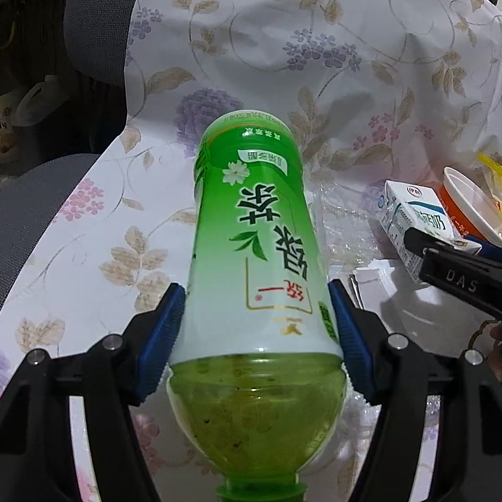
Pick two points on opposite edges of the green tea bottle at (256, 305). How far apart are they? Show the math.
Actual span ≈ 5.1 cm
Endpoints: (185, 305), (332, 305)
Apparent span = 332 − 185 = 147 px
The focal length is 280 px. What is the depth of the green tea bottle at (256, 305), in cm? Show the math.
Distance = focal length × actual span / apparent span = 280 × 5.1 / 147 = 9.7 cm
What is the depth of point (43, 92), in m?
0.535
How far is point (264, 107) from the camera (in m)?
0.273
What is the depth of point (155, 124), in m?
0.300
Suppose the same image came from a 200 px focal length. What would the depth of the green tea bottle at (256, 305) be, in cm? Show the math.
Distance = focal length × actual span / apparent span = 200 × 5.1 / 147 = 6.9 cm
